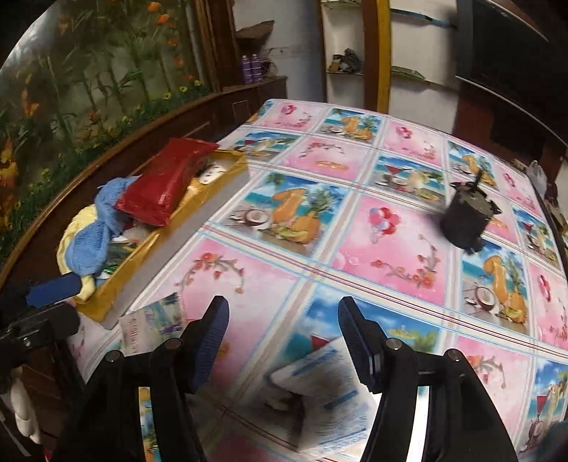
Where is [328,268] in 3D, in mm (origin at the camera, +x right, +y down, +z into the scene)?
(43, 36, 209)

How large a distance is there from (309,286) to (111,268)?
222 mm

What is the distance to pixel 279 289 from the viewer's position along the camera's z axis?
0.198m

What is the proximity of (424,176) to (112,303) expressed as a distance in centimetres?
45.8

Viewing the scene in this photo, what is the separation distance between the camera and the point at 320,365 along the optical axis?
0.143 m

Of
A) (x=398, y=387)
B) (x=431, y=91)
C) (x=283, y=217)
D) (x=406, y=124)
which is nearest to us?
(x=398, y=387)

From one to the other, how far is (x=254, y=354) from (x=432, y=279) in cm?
18.2

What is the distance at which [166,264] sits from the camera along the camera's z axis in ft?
0.757

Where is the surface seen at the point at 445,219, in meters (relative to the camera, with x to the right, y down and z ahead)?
(0.198, -0.017, 0.220)

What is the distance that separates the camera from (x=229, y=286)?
20.5cm

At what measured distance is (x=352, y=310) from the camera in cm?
10.8

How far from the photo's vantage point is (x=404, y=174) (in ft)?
1.026

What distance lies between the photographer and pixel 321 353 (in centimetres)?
15.1

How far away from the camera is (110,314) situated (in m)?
0.167

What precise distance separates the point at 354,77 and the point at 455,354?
157.9 centimetres

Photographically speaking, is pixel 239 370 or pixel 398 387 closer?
pixel 398 387

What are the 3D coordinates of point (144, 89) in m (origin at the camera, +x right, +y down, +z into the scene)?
(-0.704, -0.737, 0.798)

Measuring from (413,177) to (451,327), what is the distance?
0.787 feet

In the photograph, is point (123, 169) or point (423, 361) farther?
point (123, 169)

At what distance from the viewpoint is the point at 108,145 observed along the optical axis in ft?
2.327

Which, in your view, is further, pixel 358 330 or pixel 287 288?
pixel 287 288

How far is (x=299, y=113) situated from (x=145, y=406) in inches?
23.58

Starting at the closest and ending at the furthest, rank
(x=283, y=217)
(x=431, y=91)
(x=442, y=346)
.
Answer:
1. (x=442, y=346)
2. (x=283, y=217)
3. (x=431, y=91)
